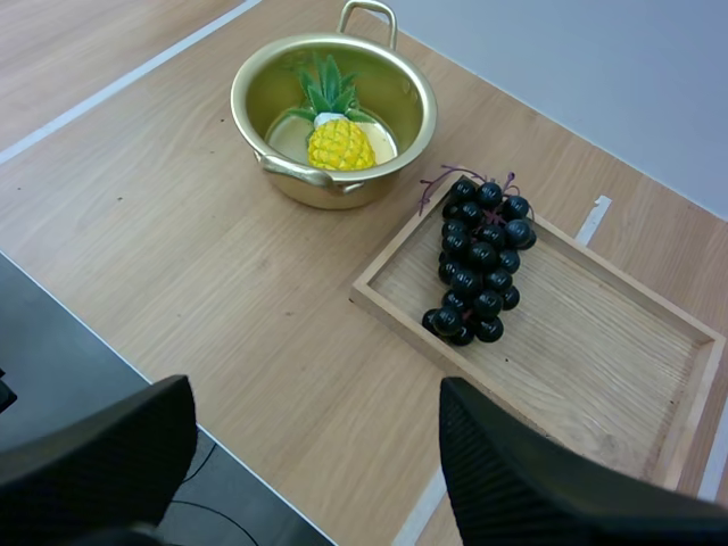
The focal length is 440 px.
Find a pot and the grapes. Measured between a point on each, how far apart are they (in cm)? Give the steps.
Pot: pixel (354, 191), depth ≈ 34.0 cm
Grapes: pixel (480, 256), depth ≈ 31.6 cm
Difference across the image ≈ 10.4 cm
Depth difference = 34.0 − 31.6 = 2.4 cm
Straight-line distance = √(difference across the image² + depth difference²) = √(10.4² + 2.4²) = 10.7 cm
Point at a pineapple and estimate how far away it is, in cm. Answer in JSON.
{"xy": [339, 141], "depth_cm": 35.3}
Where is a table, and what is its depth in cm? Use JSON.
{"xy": [172, 251], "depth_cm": 35.6}
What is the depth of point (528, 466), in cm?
6.9
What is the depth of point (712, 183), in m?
0.42
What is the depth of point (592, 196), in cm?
43.4
